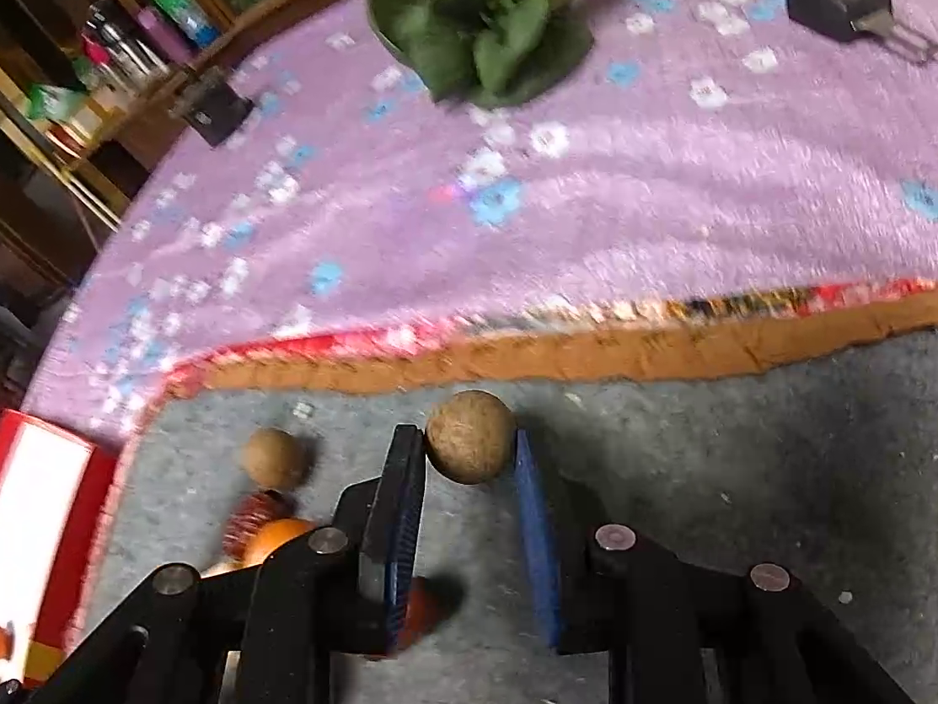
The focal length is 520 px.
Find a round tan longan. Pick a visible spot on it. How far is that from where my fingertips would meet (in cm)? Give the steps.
Where the fingertips would meet: pixel (470, 452), depth ≈ 12.9 cm
Round tan longan: pixel (469, 434), depth ≈ 11.4 cm
Ahead = object depth − fingertip depth = 11.4 − 12.9 = -1.5 cm
Right of the fingertips ≈ 0.0 cm
Down from the fingertips ≈ -0.8 cm
Straight-line distance = √(ahead² + right² + down²) = √((-1.5)² + 0.0² + (-0.8)²) = 1.7 cm
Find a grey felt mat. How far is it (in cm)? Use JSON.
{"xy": [832, 529], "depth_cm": 9.3}
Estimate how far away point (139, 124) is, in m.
1.353
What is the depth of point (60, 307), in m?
3.081
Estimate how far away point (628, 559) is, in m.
0.072
